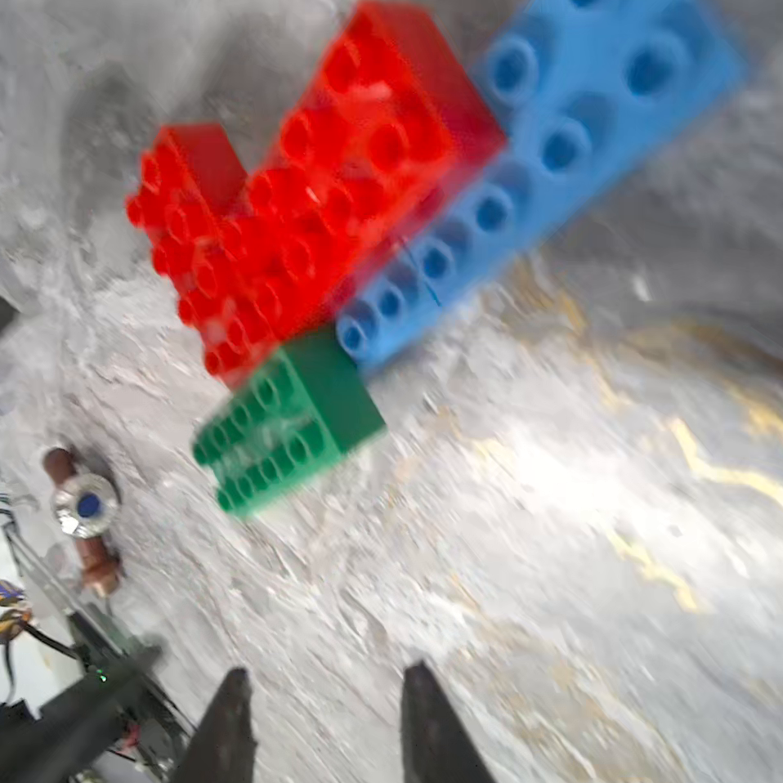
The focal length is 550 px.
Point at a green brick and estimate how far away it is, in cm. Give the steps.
Location: (300, 413)
Endpoints: (252, 375), (310, 476)
Span in the image = √((310 − 252)² + (476 − 375)²) = 116 px
Physical span ≈ 2.9 cm
Depth = focal length × physical span / span in the image = 550 × 2.9 / 116 = 13.8 cm
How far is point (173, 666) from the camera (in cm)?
40.3
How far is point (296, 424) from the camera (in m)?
0.143
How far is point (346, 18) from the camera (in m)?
0.142
